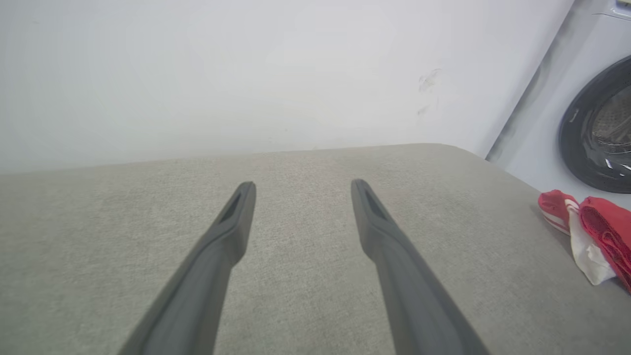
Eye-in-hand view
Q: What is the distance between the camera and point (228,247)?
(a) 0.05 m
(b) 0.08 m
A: (b)
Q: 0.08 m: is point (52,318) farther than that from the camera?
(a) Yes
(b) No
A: (a)
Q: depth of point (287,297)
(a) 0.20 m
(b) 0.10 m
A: (a)
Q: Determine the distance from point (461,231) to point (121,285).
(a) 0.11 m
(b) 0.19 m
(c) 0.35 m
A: (c)
